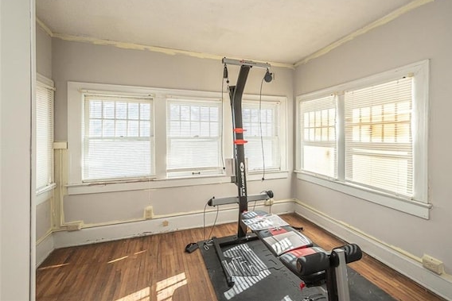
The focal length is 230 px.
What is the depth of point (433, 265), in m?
1.978
